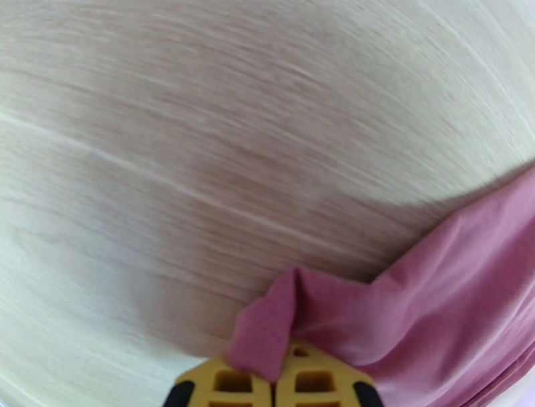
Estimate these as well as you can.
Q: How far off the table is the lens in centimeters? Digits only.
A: 7.3
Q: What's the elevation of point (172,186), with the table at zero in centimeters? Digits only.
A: 0.0
